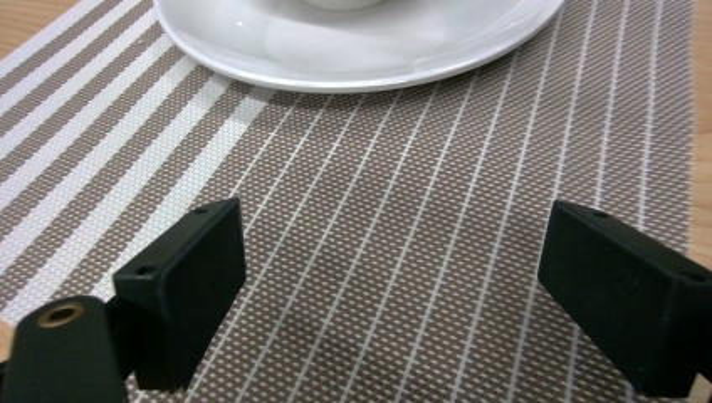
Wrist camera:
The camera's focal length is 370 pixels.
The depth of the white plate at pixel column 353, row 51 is 161mm.
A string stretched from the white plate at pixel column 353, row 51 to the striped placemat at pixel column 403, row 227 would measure 87mm.
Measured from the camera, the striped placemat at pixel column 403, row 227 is 119mm away.
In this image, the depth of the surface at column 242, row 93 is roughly 158mm.
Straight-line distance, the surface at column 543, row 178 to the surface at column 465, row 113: 38mm.
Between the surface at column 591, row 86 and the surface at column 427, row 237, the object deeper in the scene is the surface at column 591, row 86.
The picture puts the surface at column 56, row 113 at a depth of 163mm.
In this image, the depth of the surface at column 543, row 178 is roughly 123mm.
